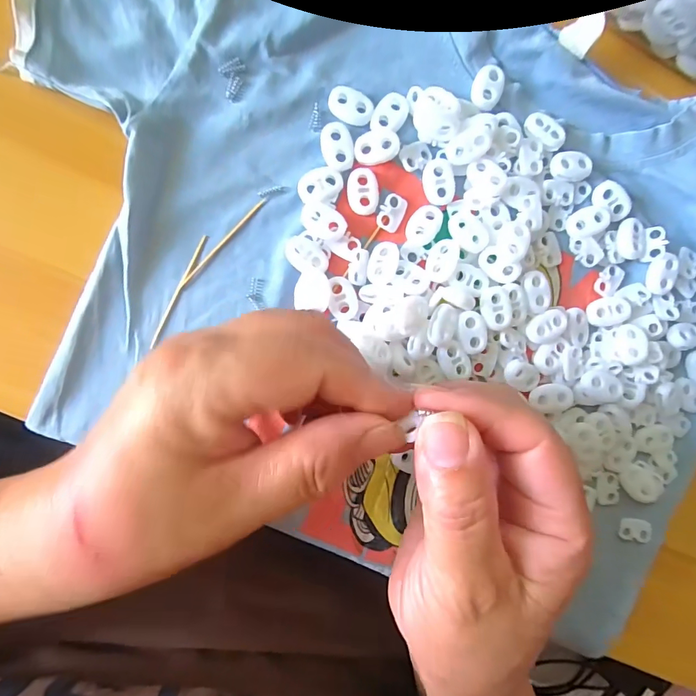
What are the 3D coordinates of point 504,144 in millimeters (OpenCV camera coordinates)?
(79, -103, 215)

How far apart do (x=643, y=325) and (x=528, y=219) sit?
0.281 feet

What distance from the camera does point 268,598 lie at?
0.21m

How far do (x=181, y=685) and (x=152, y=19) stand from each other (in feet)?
0.93

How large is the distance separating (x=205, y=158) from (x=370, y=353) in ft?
0.40

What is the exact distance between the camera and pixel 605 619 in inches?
9.39

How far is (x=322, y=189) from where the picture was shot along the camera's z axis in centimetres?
20.9

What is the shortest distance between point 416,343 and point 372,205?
73mm

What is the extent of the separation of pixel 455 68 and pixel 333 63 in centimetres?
6.2

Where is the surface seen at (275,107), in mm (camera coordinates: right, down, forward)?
(-35, -117, 207)

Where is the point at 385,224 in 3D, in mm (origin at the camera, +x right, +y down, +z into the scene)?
(19, -63, 217)

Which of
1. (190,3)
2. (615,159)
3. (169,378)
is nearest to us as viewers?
(169,378)

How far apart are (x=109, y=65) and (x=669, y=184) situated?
0.29m

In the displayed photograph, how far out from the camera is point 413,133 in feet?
0.70

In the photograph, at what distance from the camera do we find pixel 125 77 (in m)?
0.20

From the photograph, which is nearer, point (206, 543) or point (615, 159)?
point (206, 543)

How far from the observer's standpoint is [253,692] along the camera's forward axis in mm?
160

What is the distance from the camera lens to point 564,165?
22.0 centimetres

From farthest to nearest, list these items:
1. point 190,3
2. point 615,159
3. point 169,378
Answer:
1. point 615,159
2. point 190,3
3. point 169,378

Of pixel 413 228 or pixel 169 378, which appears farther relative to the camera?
pixel 413 228

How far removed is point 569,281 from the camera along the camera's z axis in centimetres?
23.3

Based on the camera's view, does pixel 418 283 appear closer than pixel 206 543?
No

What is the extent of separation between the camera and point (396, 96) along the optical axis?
0.694 feet
